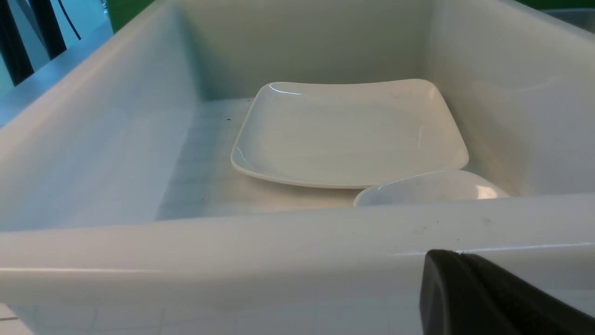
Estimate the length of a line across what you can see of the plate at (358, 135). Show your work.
Physical size: about 25.1 cm
Edge pixels: (237, 137), (458, 132)
Apparent size = sqrt((458 - 237)^2 + (137 - 132)^2) = 221 px
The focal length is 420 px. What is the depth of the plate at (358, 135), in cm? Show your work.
Distance from the camera = focal length * physical size / apparent size = 420 * 25.1 / 221 = 47.7 cm
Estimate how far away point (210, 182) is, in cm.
43.5
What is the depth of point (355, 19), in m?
0.556
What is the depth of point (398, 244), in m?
0.140
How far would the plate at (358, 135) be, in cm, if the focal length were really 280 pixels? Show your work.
Distance from the camera = focal length * physical size / apparent size = 280 * 25.1 / 221 = 31.8 cm
